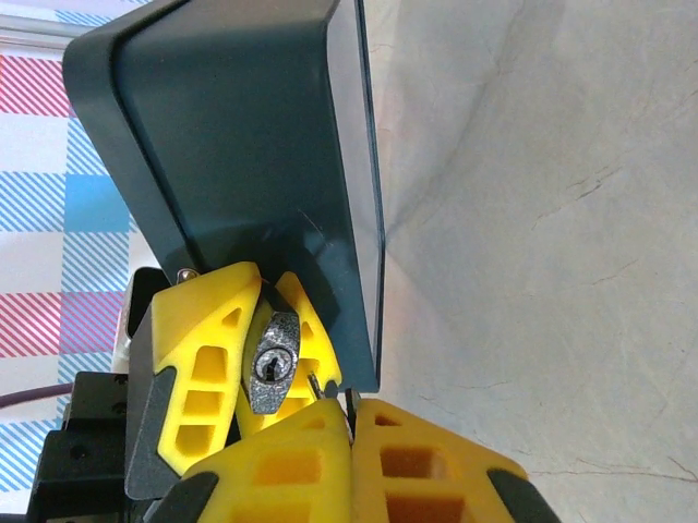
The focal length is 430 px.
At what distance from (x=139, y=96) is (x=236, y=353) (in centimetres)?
7.7

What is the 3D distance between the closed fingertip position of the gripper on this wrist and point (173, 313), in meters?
0.066

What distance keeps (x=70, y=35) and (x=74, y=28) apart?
0.012 meters

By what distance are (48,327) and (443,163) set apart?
0.617 metres

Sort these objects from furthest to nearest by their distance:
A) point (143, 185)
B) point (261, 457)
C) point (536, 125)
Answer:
point (536, 125)
point (143, 185)
point (261, 457)

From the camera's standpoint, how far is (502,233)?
174mm

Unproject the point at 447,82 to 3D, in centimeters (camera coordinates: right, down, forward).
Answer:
(5.2, -9.1, 21.5)

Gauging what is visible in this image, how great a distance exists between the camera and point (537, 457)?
6.08 inches

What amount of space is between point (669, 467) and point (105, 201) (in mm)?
702

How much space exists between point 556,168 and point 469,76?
75 mm

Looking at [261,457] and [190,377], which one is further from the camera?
[190,377]

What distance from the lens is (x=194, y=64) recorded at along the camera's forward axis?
0.363 feet

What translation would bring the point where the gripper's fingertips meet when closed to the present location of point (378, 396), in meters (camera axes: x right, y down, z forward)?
(0.024, 0.063, 0.222)

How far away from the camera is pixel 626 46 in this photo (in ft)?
0.390

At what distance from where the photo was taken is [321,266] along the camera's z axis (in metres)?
0.153

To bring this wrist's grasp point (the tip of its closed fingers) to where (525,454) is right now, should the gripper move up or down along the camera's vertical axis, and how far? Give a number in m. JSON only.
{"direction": "down", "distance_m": 0.037}

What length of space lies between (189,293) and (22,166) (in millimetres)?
653

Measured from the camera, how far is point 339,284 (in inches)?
6.30

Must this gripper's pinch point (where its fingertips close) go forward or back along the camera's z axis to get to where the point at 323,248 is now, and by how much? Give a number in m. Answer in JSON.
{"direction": "forward", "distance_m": 0.055}

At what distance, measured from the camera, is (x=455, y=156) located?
0.209m

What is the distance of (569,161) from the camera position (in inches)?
5.47

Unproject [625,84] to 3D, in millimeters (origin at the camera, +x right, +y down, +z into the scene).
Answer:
(79, -50, 119)

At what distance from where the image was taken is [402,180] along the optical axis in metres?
0.270

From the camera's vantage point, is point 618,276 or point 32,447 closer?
point 618,276

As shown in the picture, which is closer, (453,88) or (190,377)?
(190,377)

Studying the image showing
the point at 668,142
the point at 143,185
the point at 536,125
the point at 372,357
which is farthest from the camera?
the point at 372,357

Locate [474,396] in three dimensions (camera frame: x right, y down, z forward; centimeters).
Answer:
(5.9, 6.0, 19.3)
